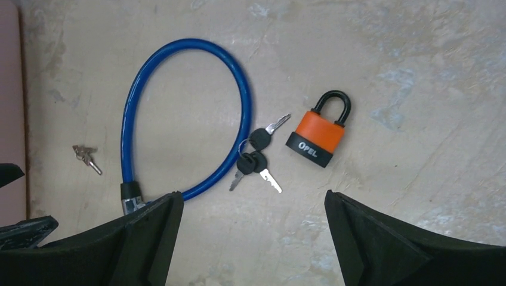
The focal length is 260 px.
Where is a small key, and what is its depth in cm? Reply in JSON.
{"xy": [261, 135], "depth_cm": 28.5}
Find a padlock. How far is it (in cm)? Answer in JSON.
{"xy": [315, 138], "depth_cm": 24.8}
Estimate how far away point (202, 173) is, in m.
0.320
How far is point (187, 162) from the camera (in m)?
0.326
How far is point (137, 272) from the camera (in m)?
0.091
